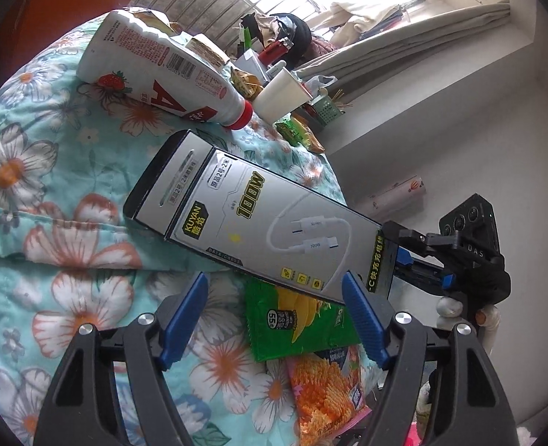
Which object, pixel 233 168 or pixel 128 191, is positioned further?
pixel 233 168

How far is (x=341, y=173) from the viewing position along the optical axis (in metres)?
1.651

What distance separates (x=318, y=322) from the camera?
0.195 m

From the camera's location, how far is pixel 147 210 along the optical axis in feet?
0.407

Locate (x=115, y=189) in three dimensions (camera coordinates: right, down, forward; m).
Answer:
(-0.102, -0.020, 0.118)

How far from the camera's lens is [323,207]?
0.174 metres

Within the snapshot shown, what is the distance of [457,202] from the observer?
4.338ft

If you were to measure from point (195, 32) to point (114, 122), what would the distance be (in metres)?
2.210

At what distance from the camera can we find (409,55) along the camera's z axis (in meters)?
1.005

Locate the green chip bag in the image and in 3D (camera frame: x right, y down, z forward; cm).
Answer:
(301, 326), at (2.3, 8.8, 17.8)

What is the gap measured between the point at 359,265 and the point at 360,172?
1.720m

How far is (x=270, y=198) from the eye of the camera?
6.33 inches

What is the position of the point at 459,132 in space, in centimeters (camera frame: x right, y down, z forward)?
(154.9, -74.4, 129.7)

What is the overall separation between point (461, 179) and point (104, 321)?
2.016 m

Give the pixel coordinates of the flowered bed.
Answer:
(54,211)

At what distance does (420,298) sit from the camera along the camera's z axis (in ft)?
4.710

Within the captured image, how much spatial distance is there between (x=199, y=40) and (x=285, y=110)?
0.186m

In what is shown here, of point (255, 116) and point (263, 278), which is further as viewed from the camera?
point (255, 116)
